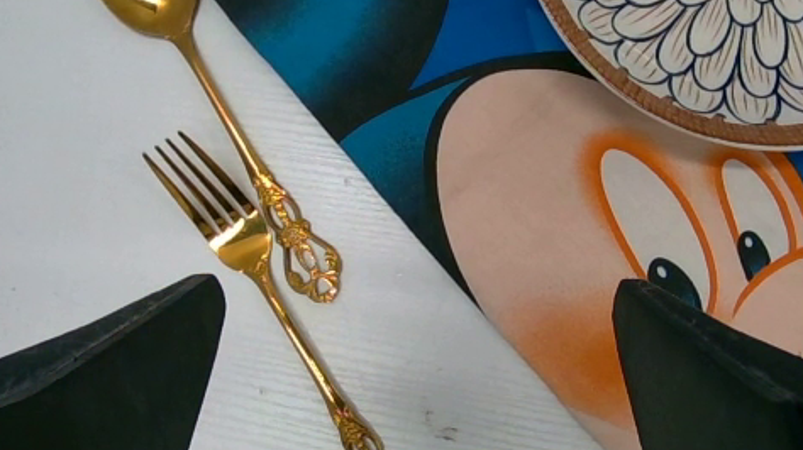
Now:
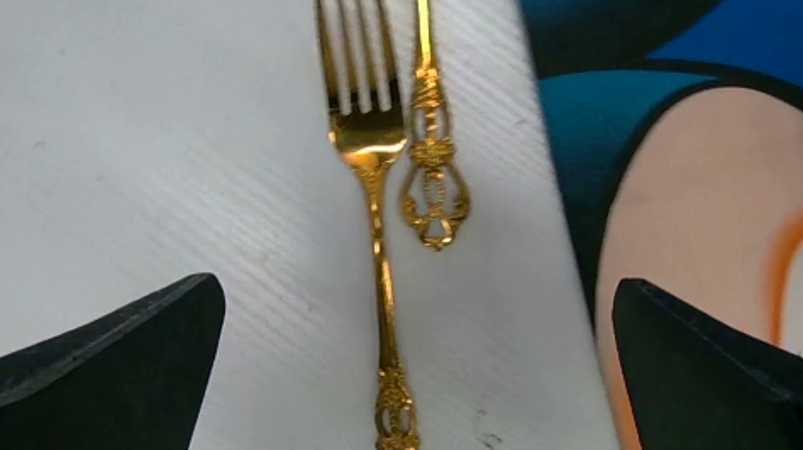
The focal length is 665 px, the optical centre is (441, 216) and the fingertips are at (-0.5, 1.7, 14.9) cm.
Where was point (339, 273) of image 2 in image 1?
[268, 353]
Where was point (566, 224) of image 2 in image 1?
[414, 236]
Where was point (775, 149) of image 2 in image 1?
[540, 105]
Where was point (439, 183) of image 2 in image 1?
[309, 252]
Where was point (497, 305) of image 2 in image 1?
[395, 321]
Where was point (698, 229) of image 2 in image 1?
[515, 190]
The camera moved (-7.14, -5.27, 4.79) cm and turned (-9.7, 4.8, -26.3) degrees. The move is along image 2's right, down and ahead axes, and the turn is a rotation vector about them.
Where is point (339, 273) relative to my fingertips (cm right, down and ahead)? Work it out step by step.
Same point in image 1: (268, 353)
Lens distortion: small
Without the rotation = (268, 353) rotated by (9.7, -4.8, 26.3) degrees = (192, 140)
Disparity in x = 192 − 339 = -147 px
Pixels from centre = 192 − 441 = -249 px
Depth = (focal length × move right − pixels from centre × move ahead) ÷ disparity = (665 × (-7.14) − (-249) × 4.79) ÷ (-147) = (-4748.1 − (-1192.71)) ÷ (-147) = -3555.39 ÷ (-147) = 24.2 cm
Right of the camera = (x − centre x) × depth ÷ focal length = (339 − 441) × 24.2 ÷ 665 = -3.7 cm
Down from the camera = (y − centre y) × depth ÷ focal length = (273 − 216) × 24.2 ÷ 665 = 2.1 cm
Offset = (right, down, depth) − fingertips = (-3.7, 2.1, 24.2) − (-0.5, 1.7, 14.9) = (-3.2, 0.4, 9.3) cm
Between the fingers? no
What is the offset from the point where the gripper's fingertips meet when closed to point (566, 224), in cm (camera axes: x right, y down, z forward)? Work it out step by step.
Same point in image 1: (414, 236)
Lens distortion: small
Without the rotation = (414, 236) rotated by (9.7, -4.8, 26.3) degrees = (379, 99)
Disparity in x = 379 − 566 = -187 px
Pixels from centre = 379 − 441 = -62 px
Depth = (focal length × move right − pixels from centre × move ahead) ÷ disparity = (665 × (-7.14) − (-62) × 4.79) ÷ (-187) = (-4748.1 − (-296.98)) ÷ (-187) = -4451.12 ÷ (-187) = 23.8 cm
Right of the camera = (x − centre x) × depth ÷ focal length = (566 − 441) × 23.8 ÷ 665 = 4.5 cm
Down from the camera = (y − centre y) × depth ÷ focal length = (224 − 216) × 23.8 ÷ 665 = 0.3 cm
Offset = (right, down, depth) − fingertips = (4.5, 0.3, 23.8) − (-0.5, 1.7, 14.9) = (5.0, -1.4, 8.9) cm
Between the fingers? no
